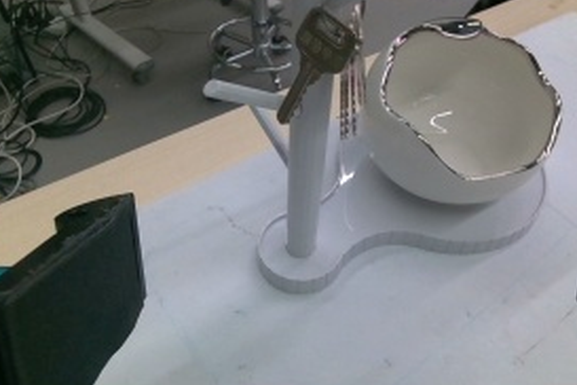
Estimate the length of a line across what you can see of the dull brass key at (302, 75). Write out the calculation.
True size ≈ 4.9 cm
Opposite edges: (276, 115), (340, 20)
Size in pixels = √((340 − 276)² + (115 − 20)²) = 115 px
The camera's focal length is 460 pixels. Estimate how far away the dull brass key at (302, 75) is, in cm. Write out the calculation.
Depth = focal length × true size / size in pixels = 460 × 4.9 / 115 = 19.6 cm
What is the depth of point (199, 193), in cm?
35.7
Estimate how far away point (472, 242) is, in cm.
32.5
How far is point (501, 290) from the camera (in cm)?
31.4
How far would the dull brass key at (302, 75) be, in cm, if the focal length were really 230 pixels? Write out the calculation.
Depth = focal length × true size / size in pixels = 230 × 4.9 / 115 = 9.8 cm
